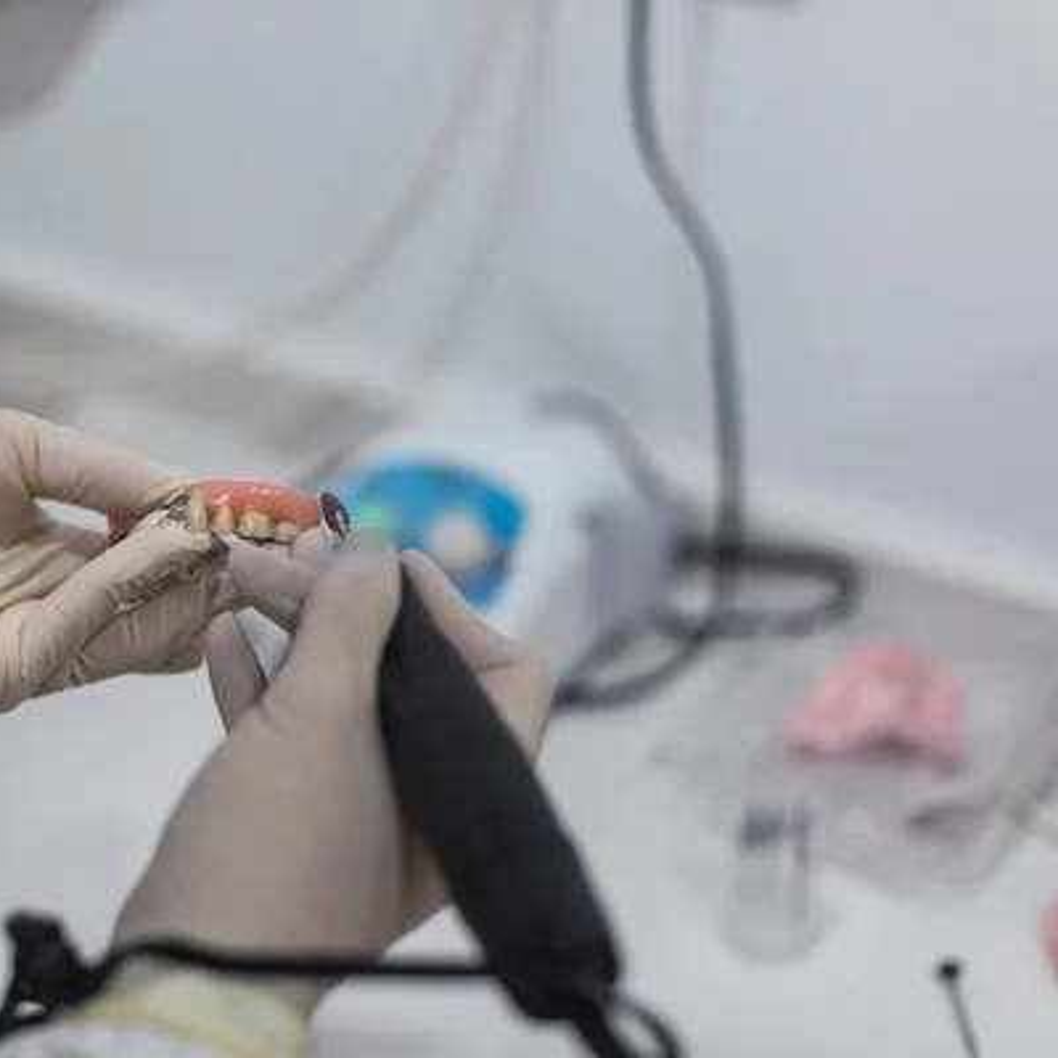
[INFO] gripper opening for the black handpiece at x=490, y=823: 31 mm
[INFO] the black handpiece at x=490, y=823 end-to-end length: 150 mm
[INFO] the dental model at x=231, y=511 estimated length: 58 mm
